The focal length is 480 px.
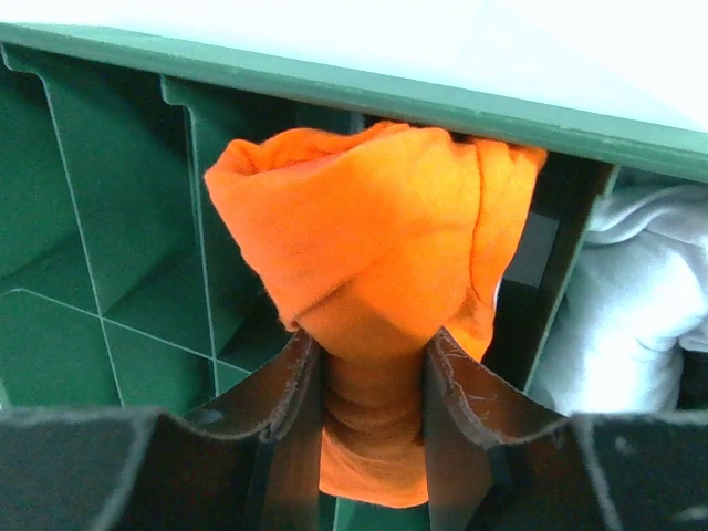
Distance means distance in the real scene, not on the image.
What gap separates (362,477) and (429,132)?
96 mm

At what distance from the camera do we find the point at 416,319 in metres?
0.12

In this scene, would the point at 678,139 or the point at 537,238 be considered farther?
the point at 537,238

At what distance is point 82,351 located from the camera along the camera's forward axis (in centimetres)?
28.3

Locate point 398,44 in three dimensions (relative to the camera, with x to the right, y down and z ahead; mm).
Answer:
(17, -83, 178)

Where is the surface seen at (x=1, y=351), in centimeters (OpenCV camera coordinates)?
(-17.3, 4.2, 24.4)

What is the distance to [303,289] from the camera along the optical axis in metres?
0.11

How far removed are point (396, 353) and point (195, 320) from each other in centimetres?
13.7

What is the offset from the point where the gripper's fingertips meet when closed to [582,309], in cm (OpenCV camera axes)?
(8.6, -0.1, 4.1)

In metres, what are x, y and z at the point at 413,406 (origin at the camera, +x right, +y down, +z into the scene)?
(0.016, 0.038, 0.127)

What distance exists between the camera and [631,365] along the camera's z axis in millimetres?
186

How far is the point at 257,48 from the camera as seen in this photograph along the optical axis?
200mm

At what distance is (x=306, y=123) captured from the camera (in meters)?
0.21

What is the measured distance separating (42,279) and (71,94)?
101 millimetres

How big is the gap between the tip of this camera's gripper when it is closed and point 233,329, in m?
0.09

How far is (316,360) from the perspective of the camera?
0.11 meters

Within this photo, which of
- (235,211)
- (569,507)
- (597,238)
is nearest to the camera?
(569,507)

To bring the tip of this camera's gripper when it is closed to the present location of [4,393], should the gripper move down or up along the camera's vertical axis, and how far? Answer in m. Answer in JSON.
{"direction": "down", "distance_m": 0.046}

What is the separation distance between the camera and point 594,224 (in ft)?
0.57

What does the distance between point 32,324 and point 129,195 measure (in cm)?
9.5

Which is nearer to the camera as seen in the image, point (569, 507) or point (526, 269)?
point (569, 507)

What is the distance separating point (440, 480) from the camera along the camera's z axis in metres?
0.10

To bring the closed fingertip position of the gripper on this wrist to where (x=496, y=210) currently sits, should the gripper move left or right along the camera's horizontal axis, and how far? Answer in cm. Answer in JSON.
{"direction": "right", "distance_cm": 2.9}

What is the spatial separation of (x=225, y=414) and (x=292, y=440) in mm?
11

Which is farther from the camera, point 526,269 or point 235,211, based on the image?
point 526,269

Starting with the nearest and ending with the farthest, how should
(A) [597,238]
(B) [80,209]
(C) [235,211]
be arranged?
1. (C) [235,211]
2. (A) [597,238]
3. (B) [80,209]

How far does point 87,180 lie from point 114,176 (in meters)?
0.01
